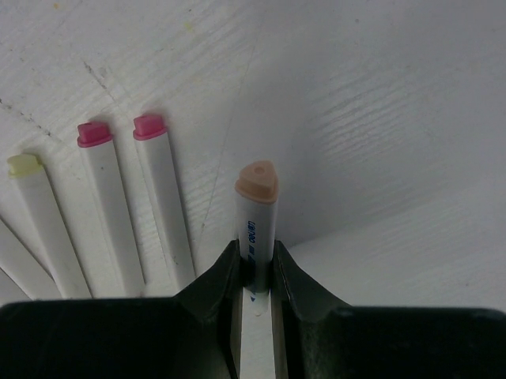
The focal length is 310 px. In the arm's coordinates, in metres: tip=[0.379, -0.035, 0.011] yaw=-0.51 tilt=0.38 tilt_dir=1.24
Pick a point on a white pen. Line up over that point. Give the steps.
White pen: pixel (27, 173)
Going straight down, the gripper lands at: (256, 231)
Error right in the image ≈ -0.098 m
Error up in the image ≈ 0.032 m
Image right, in the arm's axes = (cos(yaw), sin(yaw)) = (cos(-0.51), sin(-0.51)) = (0.873, -0.488)
Image up, in the arm's axes = (-sin(yaw), cos(yaw)) = (0.488, 0.873)
Move = error right × image right + error up × image up = -0.098 × (0.873, -0.488) + 0.032 × (0.488, 0.873) = (-0.070, 0.076) m
New position = tip + move = (0.379, -0.035) + (-0.070, 0.076) = (0.309, 0.041) m
Distance to move = √((-0.070)² + 0.076²) = 0.103 m
Lined up to begin with (within 0.02 m)? 0.103 ≥ 0.02, so no
